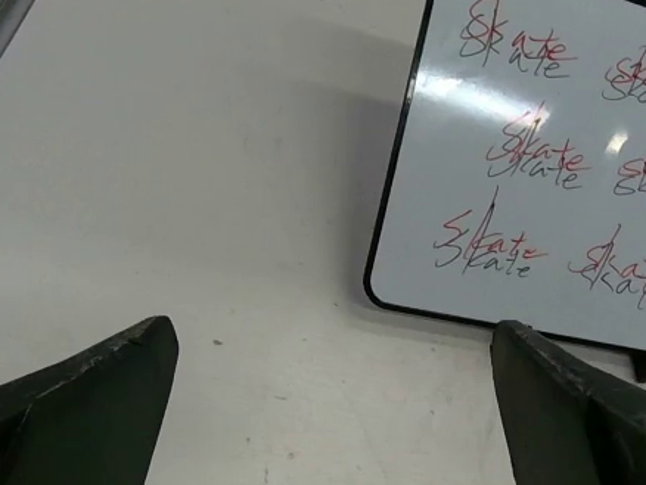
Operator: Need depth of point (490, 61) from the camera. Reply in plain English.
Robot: From where the picture was taken, point (490, 61) is about 46.3 centimetres away.
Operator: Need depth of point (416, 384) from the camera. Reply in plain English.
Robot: From where the picture was taken, point (416, 384) is about 48.5 centimetres away.
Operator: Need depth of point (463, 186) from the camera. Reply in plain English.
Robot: From where the picture was taken, point (463, 186) is about 47.5 centimetres away.
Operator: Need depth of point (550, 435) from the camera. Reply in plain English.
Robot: From where the picture was taken, point (550, 435) is about 10.3 centimetres away.
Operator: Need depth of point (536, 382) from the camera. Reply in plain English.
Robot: From where the picture was taken, point (536, 382) is about 11.2 centimetres away.
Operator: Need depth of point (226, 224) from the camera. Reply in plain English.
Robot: From where the picture was taken, point (226, 224) is about 51.3 centimetres away.
